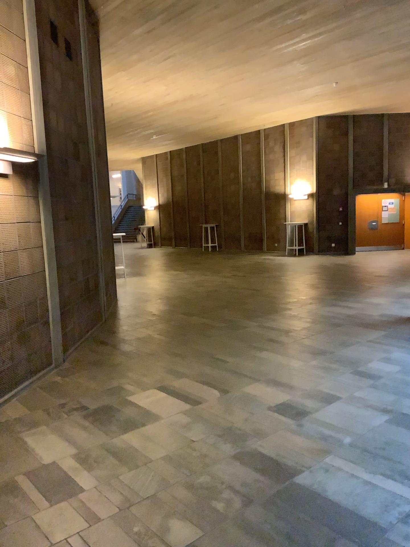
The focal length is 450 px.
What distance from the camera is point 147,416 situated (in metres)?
3.58

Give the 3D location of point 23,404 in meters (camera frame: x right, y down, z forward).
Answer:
(-1.56, 1.17, 3.91)

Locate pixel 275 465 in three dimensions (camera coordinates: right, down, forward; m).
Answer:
(0.44, 1.23, 2.81)

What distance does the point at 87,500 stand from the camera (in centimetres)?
254

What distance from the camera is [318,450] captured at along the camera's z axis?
296 centimetres

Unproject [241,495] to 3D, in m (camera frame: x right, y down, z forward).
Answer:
(0.21, 1.27, 2.53)

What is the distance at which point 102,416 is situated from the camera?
3600mm

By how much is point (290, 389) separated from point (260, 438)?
94 cm

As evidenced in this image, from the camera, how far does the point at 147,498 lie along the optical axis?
8.34 feet

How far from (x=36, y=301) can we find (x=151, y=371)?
52.8 inches

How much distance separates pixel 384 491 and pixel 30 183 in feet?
12.7

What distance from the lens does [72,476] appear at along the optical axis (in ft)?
9.10

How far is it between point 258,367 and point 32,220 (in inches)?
106

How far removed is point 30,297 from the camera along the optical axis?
4.38 metres

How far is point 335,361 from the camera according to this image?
4648 mm

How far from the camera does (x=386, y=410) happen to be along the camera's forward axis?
11.5ft
